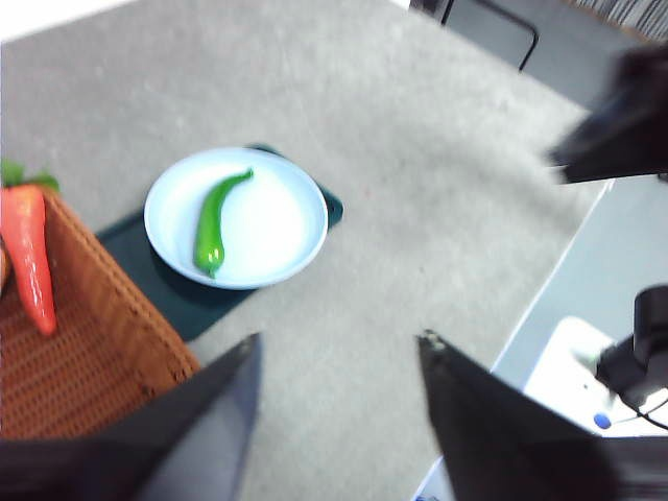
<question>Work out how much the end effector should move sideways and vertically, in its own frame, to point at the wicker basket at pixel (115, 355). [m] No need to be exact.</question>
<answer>left 0.21 meters, then down 0.17 meters</answer>
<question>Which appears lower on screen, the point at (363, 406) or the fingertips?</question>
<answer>the point at (363, 406)</answer>
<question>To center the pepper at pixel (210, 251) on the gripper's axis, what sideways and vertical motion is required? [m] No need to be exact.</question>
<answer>left 0.14 meters, then down 0.10 meters</answer>
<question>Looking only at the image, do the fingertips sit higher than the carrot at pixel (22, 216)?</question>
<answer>no</answer>
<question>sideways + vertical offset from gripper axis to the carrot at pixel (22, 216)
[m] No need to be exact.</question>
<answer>left 0.29 meters, then down 0.05 meters</answer>
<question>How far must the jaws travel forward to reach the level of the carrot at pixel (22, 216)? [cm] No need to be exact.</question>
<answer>31 centimeters</answer>
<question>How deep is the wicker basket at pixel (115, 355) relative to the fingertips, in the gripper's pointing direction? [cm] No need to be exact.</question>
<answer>26 centimeters</answer>
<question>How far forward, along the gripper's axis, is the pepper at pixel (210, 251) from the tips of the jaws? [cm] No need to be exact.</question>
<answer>35 centimeters</answer>
